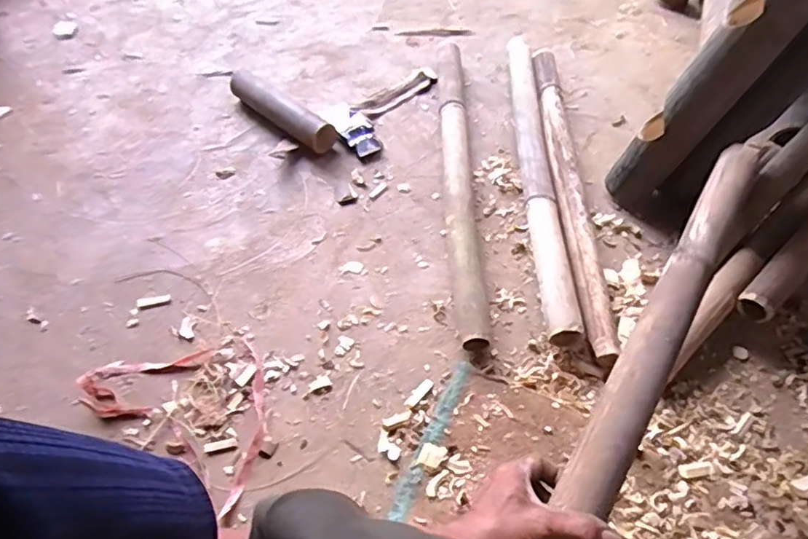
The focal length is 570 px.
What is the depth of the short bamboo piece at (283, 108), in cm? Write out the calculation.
Endpoints: (230, 78), (333, 146)
Real size: about 22.3 cm
Size in pixels = sqrt((333 - 230)^2 + (146 - 78)^2) = 123 px
Depth = focal length * real size / size in pixels = 570 * 22.3 / 123 = 103.3 cm
